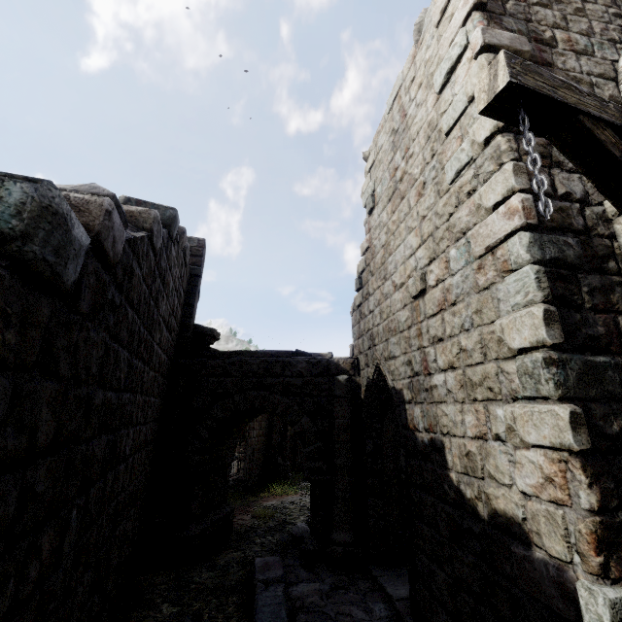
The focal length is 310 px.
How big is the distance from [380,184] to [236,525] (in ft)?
36.6

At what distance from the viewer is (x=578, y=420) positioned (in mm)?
2496

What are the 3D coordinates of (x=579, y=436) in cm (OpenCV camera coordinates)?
(212, 99, 245)

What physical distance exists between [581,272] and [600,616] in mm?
2728

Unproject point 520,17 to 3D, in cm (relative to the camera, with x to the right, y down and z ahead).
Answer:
(286, -401, 425)

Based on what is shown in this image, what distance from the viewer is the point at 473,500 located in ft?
11.6

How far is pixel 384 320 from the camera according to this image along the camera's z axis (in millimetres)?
6500

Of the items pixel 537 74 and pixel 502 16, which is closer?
pixel 537 74

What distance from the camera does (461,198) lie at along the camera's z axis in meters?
4.14

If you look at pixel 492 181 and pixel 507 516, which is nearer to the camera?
pixel 507 516

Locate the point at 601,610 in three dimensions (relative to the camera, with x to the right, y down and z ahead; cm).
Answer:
(200, 207, 214)

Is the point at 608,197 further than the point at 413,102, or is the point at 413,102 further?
the point at 413,102

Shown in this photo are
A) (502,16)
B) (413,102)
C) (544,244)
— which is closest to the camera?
(544,244)

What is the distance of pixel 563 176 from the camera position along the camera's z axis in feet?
11.2

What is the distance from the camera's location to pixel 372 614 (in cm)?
484

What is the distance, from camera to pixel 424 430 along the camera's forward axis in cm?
467

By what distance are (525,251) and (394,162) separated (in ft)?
14.3

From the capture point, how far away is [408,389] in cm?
525

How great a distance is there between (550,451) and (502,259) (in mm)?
1874

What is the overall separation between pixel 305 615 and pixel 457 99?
26.0 feet

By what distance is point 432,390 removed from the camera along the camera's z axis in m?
4.51

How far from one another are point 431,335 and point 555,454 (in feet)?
7.23

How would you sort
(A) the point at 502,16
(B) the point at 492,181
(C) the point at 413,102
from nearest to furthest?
(B) the point at 492,181 → (A) the point at 502,16 → (C) the point at 413,102
